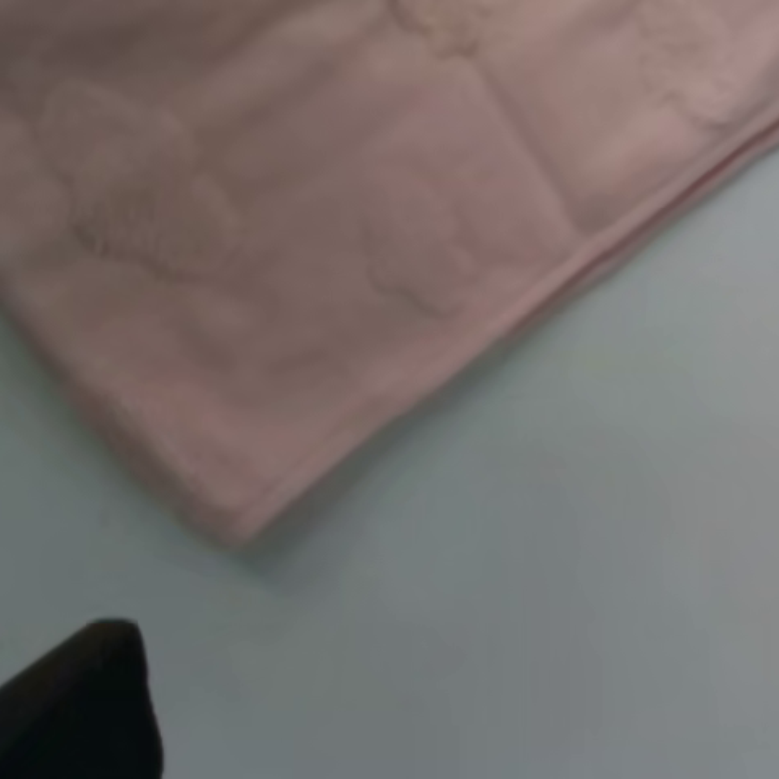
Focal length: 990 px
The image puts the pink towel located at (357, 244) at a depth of 0.235 m.
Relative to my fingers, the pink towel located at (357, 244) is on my left.
